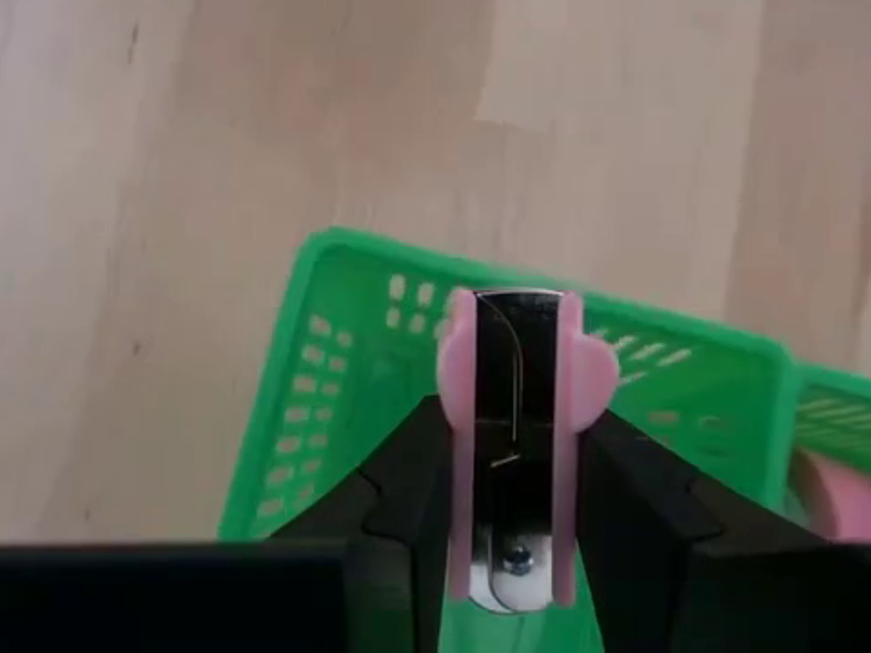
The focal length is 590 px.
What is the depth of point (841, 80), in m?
0.210
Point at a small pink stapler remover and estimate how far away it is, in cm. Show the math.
Location: (510, 436)
Edge pixels: (528, 289), (528, 610)
Apparent size = 610 - 289 = 321 px
Real size ≈ 4.9 cm
Depth = focal length · real size / apparent size = 590 · 4.9 / 321 = 9.0 cm
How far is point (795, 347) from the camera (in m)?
0.196
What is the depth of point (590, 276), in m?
0.189
